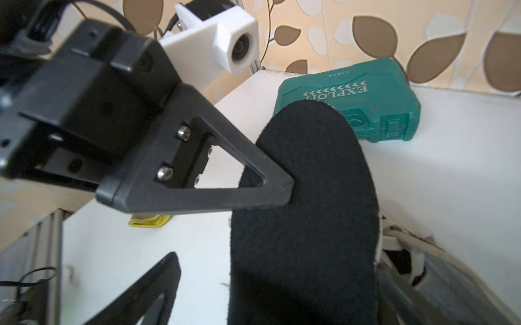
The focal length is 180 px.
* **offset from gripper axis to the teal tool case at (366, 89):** Right: 18.9 centimetres, up: 4.6 centimetres
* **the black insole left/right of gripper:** Right
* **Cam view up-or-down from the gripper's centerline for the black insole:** Up
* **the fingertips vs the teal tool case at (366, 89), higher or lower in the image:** Lower
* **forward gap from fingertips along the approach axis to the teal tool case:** 29.7 centimetres
